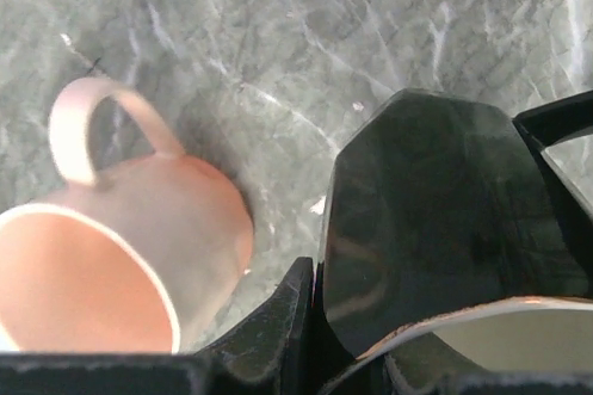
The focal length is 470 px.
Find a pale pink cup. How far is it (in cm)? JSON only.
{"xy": [66, 290], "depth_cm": 21.4}
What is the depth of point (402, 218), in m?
0.103
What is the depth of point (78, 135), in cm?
16.0
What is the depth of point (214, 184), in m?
0.224
